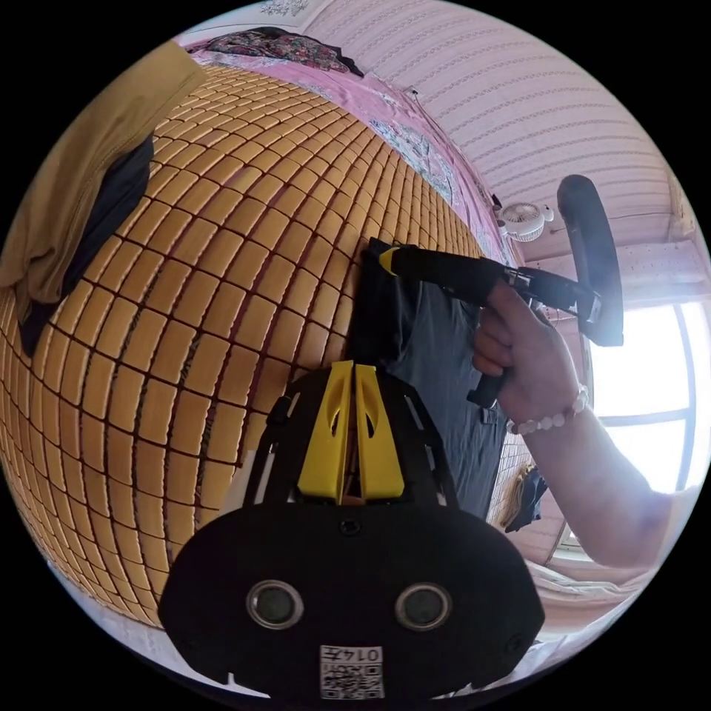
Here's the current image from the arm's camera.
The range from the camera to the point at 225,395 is 117 millimetres.
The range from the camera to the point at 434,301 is 268 millimetres.
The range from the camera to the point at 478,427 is 335 millimetres.
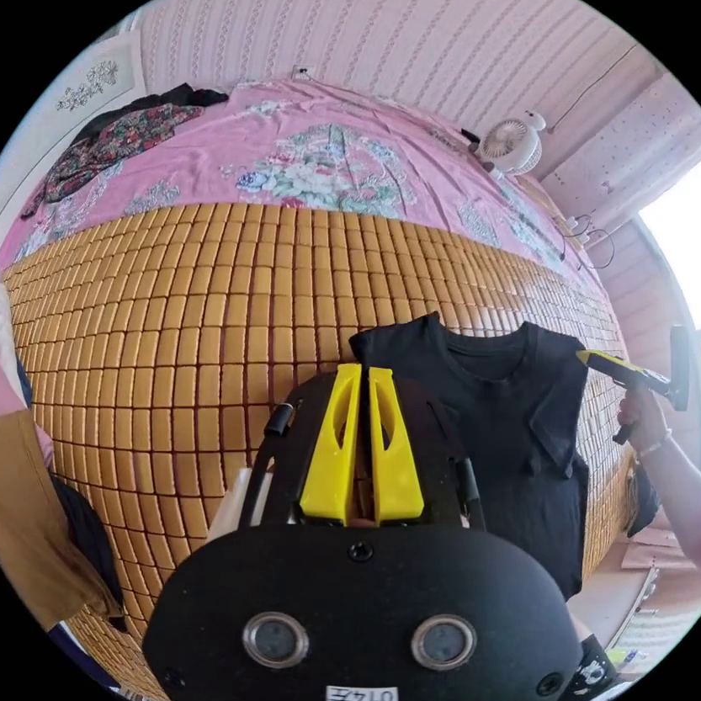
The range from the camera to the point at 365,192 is 357 millimetres.
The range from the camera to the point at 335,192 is 339 millimetres.
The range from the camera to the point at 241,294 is 236 millimetres.
